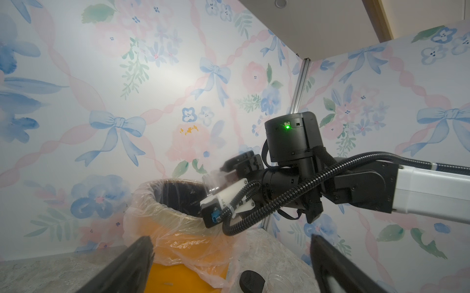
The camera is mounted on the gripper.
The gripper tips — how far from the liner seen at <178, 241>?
8.2 inches

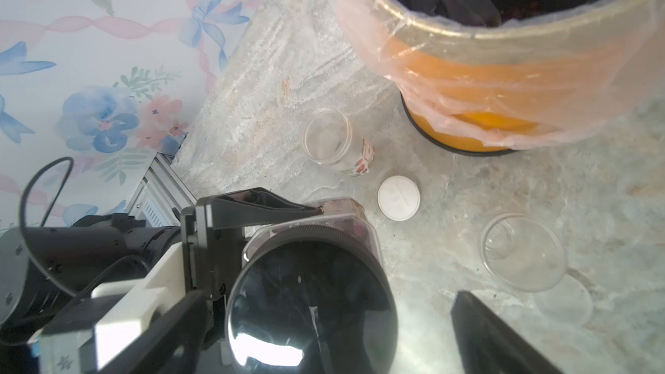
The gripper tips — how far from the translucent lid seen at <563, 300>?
14.3 inches

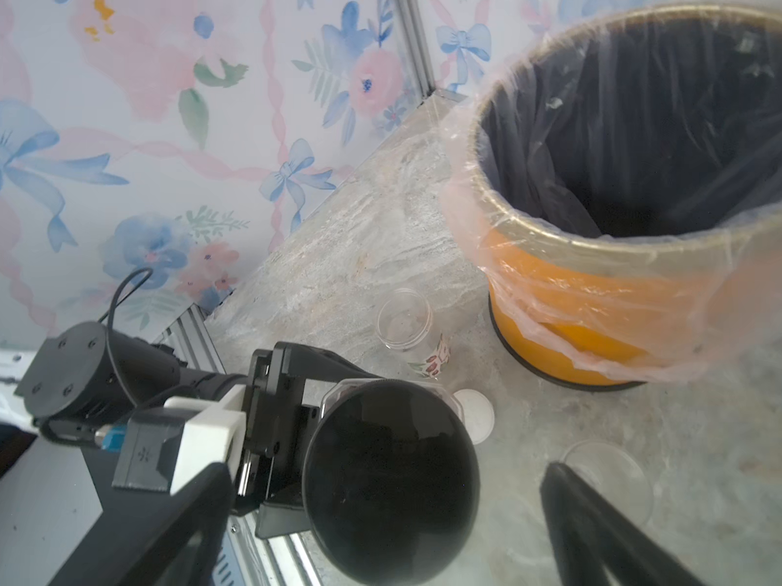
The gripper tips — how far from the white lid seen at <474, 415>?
14.3 inches

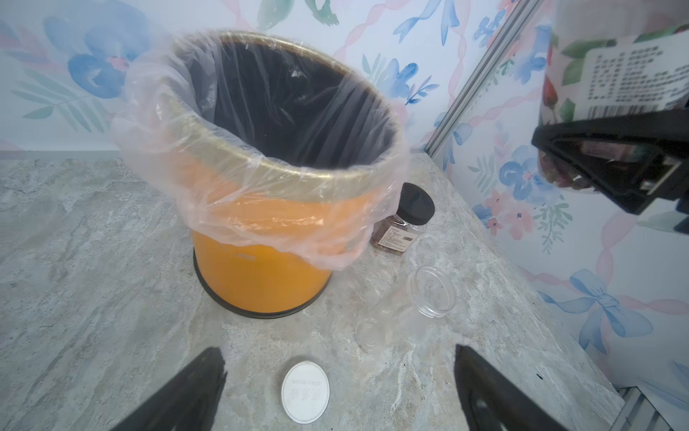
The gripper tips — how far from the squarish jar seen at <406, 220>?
14.0 inches

